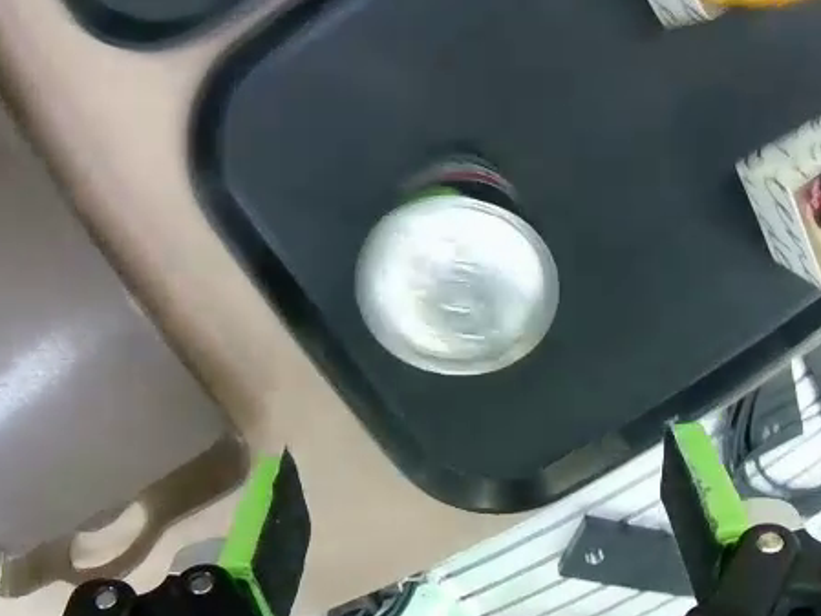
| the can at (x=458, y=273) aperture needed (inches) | 2 |
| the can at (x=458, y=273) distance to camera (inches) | 7 |
